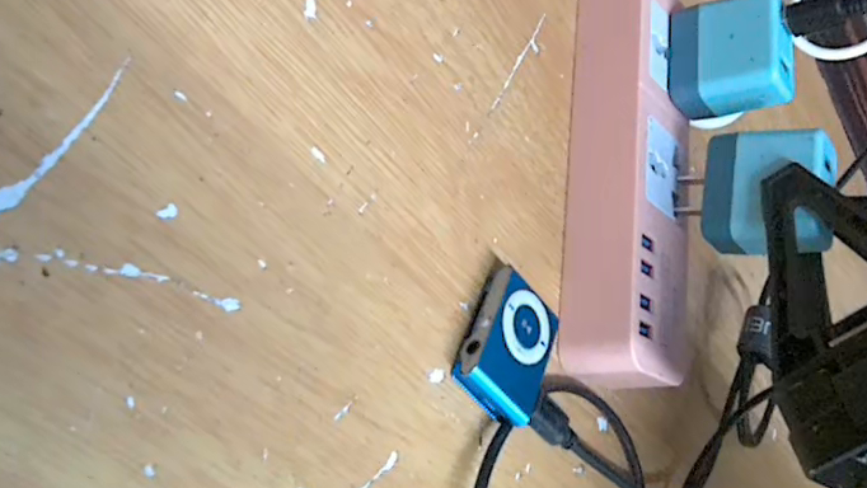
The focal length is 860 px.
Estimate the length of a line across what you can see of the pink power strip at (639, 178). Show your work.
Real size ≈ 4.4 cm
Edges: (568, 173), (678, 181)
Size in pixels = sqrt((678 - 568)^2 + (181 - 173)^2) = 110 px
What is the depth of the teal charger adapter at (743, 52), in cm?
32.5
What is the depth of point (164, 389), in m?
0.186
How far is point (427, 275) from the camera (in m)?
0.263
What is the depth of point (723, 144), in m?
0.313
